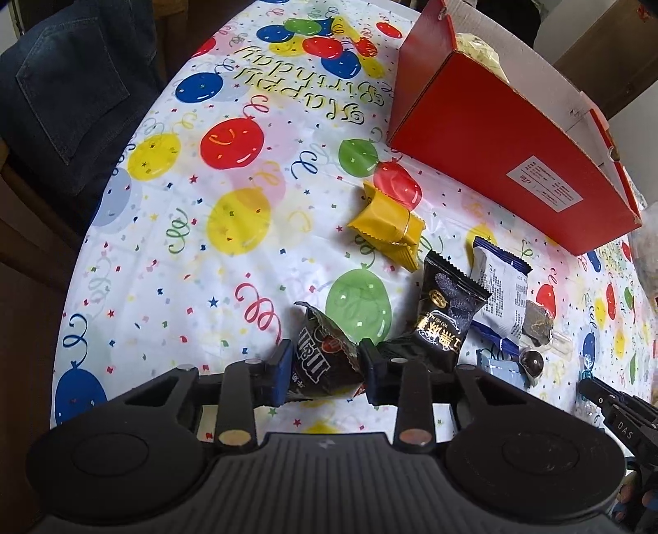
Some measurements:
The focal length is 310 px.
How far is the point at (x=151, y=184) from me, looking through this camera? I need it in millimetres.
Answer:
It's roughly 175 mm from the lens.
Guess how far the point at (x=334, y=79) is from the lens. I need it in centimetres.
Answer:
About 25 cm.
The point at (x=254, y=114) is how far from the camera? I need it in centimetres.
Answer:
The point at (x=254, y=114) sits about 21 cm away.
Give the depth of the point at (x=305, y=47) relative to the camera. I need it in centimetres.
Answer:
Maybe 26 cm.
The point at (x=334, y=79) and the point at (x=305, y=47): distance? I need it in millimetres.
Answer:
It comes to 60 mm.
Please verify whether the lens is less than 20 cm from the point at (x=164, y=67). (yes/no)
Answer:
No
